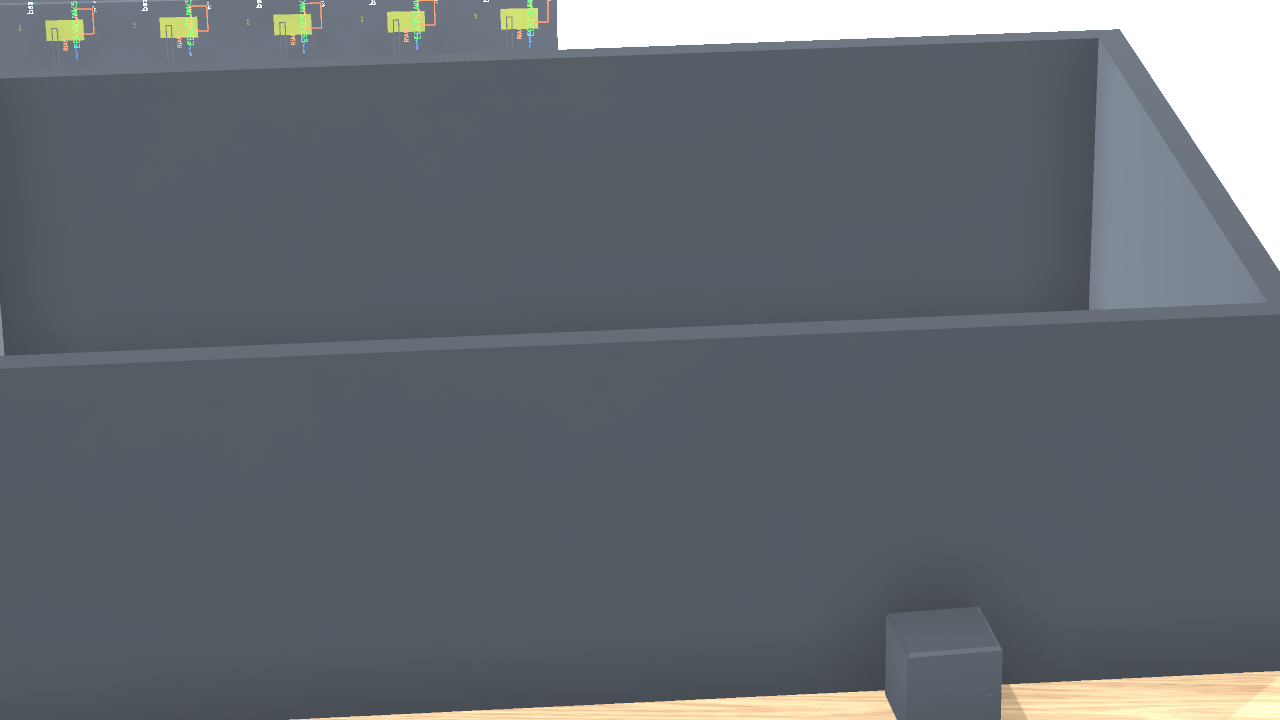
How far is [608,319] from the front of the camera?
2.02m

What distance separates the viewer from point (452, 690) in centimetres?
165.9

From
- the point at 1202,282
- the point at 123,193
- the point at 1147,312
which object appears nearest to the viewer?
the point at 1147,312

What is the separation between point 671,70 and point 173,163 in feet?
0.85

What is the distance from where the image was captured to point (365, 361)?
5.239ft

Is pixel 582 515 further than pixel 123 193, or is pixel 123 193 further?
pixel 123 193

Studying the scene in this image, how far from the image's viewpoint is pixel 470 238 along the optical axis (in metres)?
1.99

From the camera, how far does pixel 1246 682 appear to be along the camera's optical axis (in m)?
1.68

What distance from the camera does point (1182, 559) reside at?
65.54 inches

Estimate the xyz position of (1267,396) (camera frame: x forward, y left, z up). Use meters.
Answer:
(1.638, -0.269, -0.016)

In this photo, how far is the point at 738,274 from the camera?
6.603 ft

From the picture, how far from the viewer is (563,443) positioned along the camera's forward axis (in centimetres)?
161.9

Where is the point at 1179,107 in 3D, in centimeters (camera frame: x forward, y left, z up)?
(227.2, -32.0, 15.0)

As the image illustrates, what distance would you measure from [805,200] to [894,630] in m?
0.41

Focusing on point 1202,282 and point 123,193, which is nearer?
point 1202,282

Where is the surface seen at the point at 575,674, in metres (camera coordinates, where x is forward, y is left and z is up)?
(1.661, 0.028, -0.136)

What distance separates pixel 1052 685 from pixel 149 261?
56.4 cm

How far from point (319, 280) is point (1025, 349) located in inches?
19.69

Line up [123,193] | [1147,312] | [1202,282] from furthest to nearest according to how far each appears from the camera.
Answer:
[123,193] → [1202,282] → [1147,312]

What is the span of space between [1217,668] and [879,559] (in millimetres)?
163

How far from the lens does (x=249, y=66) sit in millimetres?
1951

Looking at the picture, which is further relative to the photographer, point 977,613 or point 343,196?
point 343,196

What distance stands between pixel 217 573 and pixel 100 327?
1.294 feet
